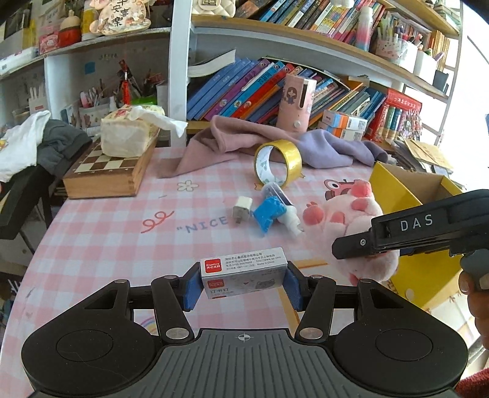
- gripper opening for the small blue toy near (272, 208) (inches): 1.2
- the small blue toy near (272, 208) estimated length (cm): 4.7
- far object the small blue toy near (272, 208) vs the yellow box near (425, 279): small blue toy
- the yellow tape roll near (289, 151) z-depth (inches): 15.9
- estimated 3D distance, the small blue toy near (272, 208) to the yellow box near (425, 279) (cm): 24.0
